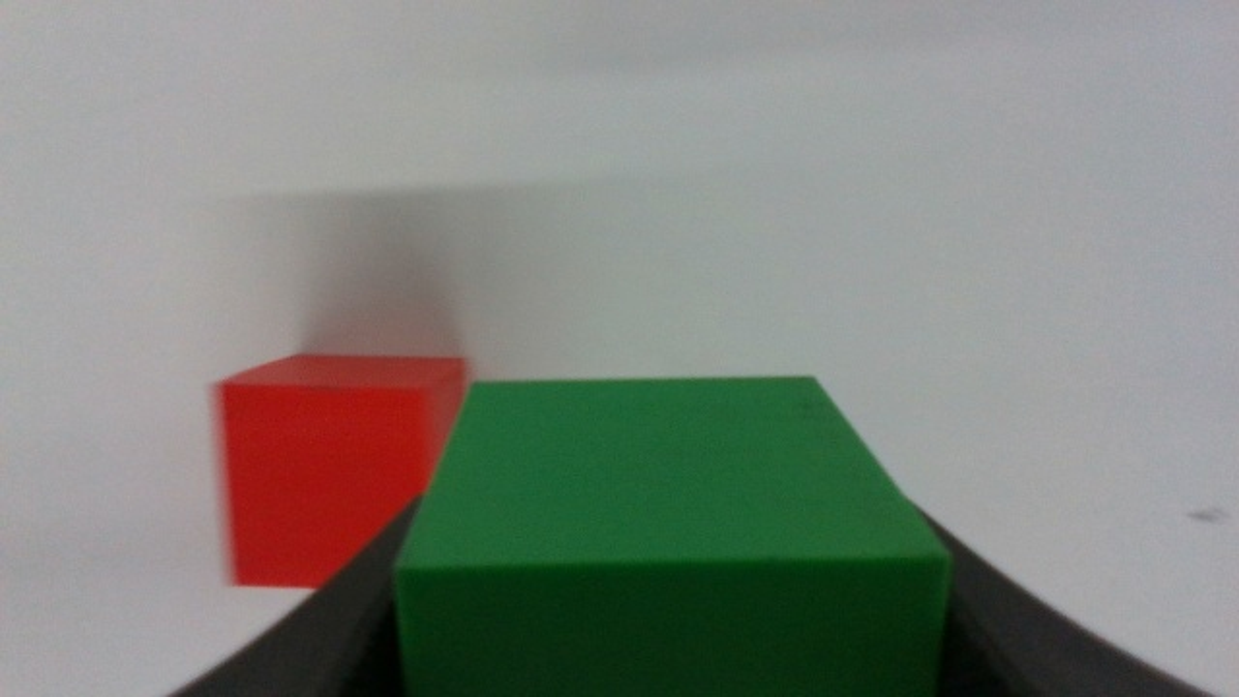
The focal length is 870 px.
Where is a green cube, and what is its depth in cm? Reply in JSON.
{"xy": [672, 545], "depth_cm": 8.5}
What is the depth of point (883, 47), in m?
0.240
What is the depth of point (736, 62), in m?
0.241
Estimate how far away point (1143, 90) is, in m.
0.239
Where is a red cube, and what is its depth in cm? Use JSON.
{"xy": [337, 419], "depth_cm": 18.7}
